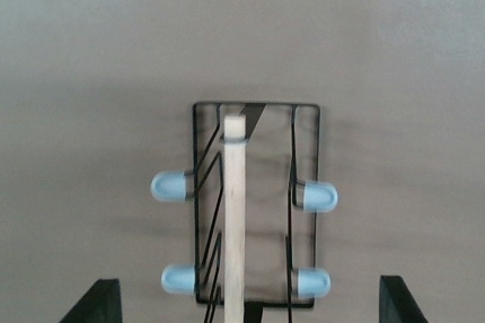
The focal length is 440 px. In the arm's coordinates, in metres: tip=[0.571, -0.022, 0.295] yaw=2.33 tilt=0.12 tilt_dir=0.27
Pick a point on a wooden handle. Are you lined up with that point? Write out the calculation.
Wooden handle: pixel (234, 251)
Where the gripper would land: (285, 125)
Offset right in the image ≈ -0.028 m
Offset up in the image ≈ -0.048 m
Image right, in the arm's axes = (cos(yaw), sin(yaw)) = (cos(2.33), sin(2.33)) = (-0.688, 0.725)
Image up, in the arm's axes = (-sin(yaw), cos(yaw)) = (-0.725, -0.688)
Move = offset right × image right + offset up × image up = -0.028 × (-0.688, 0.725) + (-0.048) × (-0.725, -0.688) = (0.054, 0.013) m
New position = tip + move = (0.571, -0.022) + (0.054, 0.013) = (0.625, -0.009) m
Distance to move = √(0.054² + 0.013²) = 0.056 m
Lined up (within 0.02 m)? 0.056 ≥ 0.02, so no
